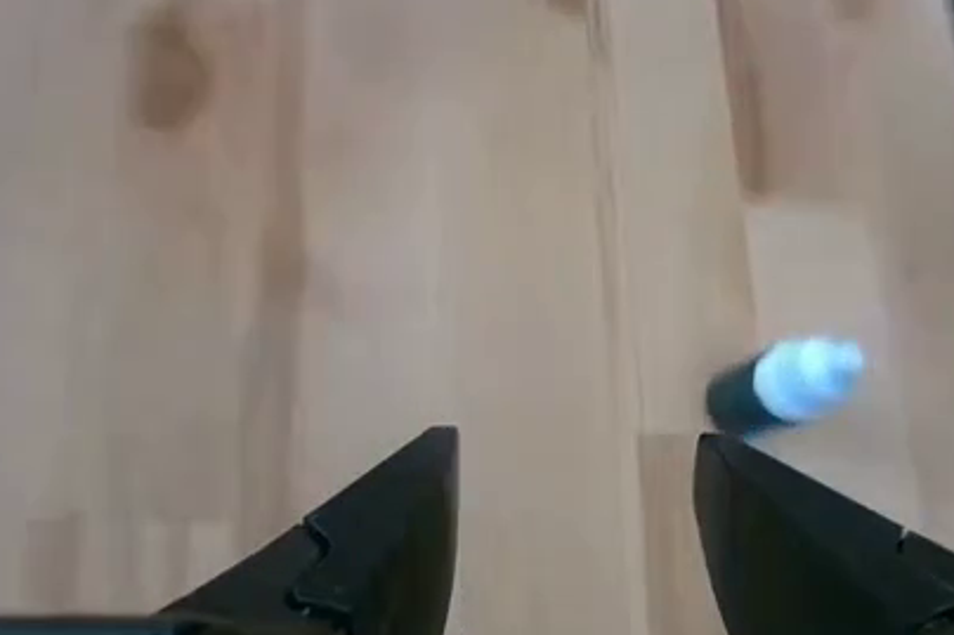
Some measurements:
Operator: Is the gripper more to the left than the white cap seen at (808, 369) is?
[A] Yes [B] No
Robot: A
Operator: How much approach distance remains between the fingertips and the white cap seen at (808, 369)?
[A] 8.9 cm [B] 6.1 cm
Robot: B
